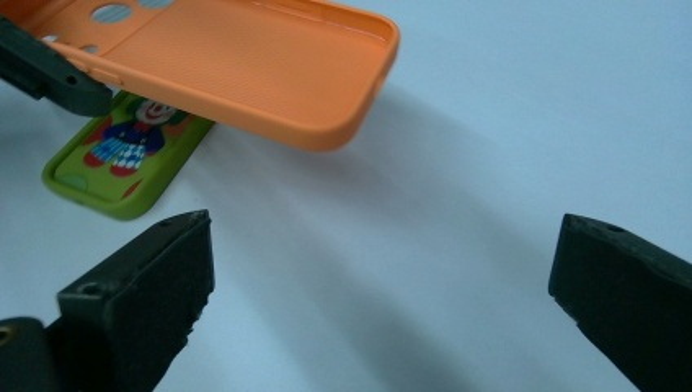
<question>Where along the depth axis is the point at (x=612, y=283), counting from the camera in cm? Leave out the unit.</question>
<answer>7.1</answer>
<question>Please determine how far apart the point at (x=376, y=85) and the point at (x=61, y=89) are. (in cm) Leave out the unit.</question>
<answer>11.2</answer>
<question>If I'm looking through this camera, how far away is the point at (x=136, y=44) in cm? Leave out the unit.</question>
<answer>14.4</answer>
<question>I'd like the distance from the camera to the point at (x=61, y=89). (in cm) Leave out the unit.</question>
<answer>12.5</answer>
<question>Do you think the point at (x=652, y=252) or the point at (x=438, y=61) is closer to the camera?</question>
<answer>point at (x=652, y=252)</answer>
